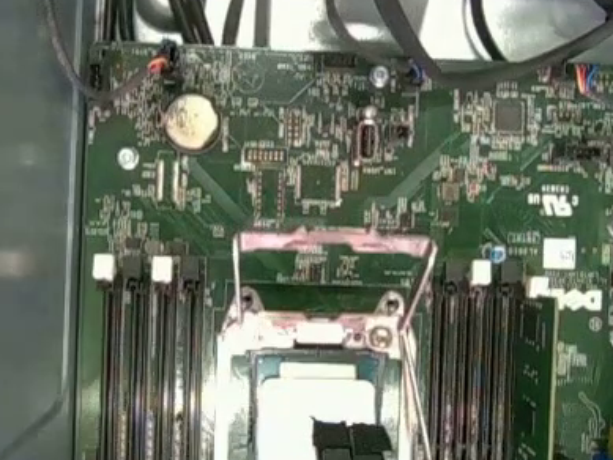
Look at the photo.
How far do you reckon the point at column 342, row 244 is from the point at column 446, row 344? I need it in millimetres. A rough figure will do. about 56mm
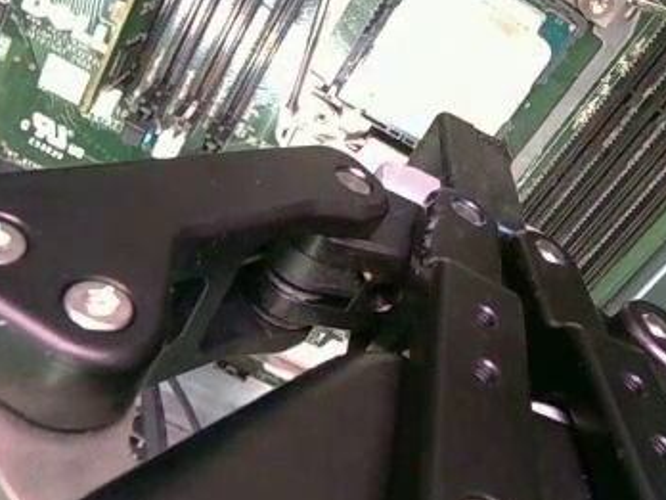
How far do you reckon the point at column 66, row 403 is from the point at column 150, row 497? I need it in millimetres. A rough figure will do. about 13mm
